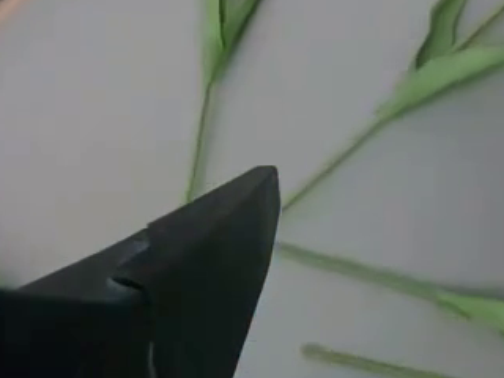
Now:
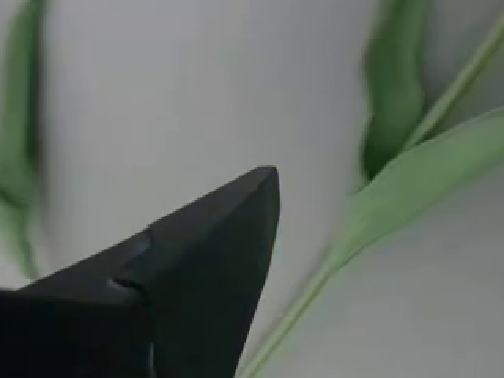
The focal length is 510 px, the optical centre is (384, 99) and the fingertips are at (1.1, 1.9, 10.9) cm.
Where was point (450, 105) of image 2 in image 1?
[465, 45]
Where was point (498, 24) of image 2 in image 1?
[494, 12]
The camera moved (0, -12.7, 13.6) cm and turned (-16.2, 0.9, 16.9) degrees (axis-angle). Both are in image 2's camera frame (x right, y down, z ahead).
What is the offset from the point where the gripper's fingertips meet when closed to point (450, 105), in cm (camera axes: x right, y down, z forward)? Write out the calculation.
In image 1: (465, 45)
Lens distortion: small
With the camera's turn undone = (465, 45) rotated by (16.2, -0.9, -16.9) degrees = (420, -130)
Parallax in y = -130 − 105 = -235 px
Pixels from centre = -130 − 99 = -229 px
Depth = (focal length × move down − pixels from centre × move ahead) / parallax = (510 × (-12.7) − (-229) × 13.6) / (-235) = (-6477 − (-3114.4)) / (-235) = -3362.6 / (-235) = 14.3 cm
Right of the camera = (x − centre x) × depth / focal length = (450 − 384) × 14.3 / 510 = 1.9 cm
Down from the camera = (y − centre y) × depth / focal length = (105 − 99) × 14.3 / 510 = 0.2 cm
Offset = (right, down, depth) − fingertips = (1.9, 0.2, 14.3) − (1.1, 1.9, 10.9) = (0.8, -1.7, 3.4) cm
Is that point where the fingertips would close? no
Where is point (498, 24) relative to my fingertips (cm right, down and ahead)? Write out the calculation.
In image 1: (494, 12)
Lens distortion: small
With the camera's turn undone = (494, 12) rotated by (16.2, -0.9, -16.9) degrees = (441, -177)
Parallax in y = -177 − 24 = -201 px
Pixels from centre = -177 − 99 = -276 px
Depth = (focal length × move down − pixels from centre × move ahead) / parallax = (510 × (-12.7) − (-276) × 13.6) / (-201) = (-6477 − (-3753.6)) / (-201) = -2723.4 / (-201) = 13.5 cm
Right of the camera = (x − centre x) × depth / focal length = (498 − 384) × 13.5 / 510 = 3.0 cm
Down from the camera = (y − centre y) × depth / focal length = (24 − 99) × 13.5 / 510 = -2.0 cm
Offset = (right, down, depth) − fingertips = (3.0, -2.0, 13.5) − (1.1, 1.9, 10.9) = (1.9, -3.9, 2.6) cm
Is that point where the fingertips would close? no
